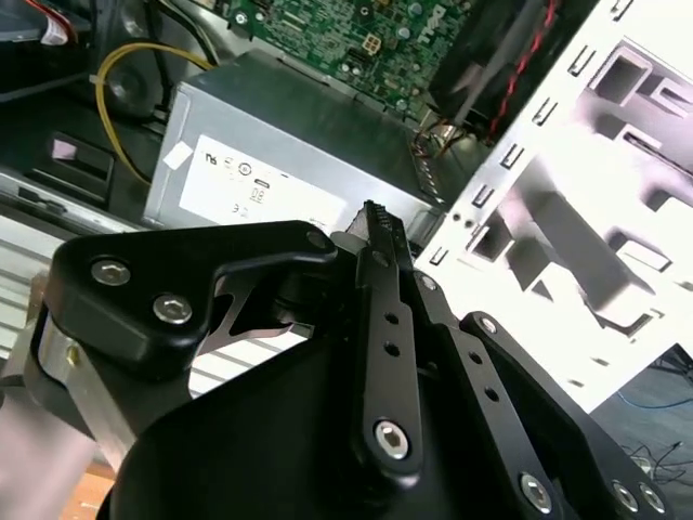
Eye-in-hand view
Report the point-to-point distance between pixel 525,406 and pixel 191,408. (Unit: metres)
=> 0.077
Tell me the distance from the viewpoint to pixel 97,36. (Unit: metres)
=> 0.319
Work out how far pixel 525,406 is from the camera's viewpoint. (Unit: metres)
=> 0.102
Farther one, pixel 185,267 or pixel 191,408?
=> pixel 185,267
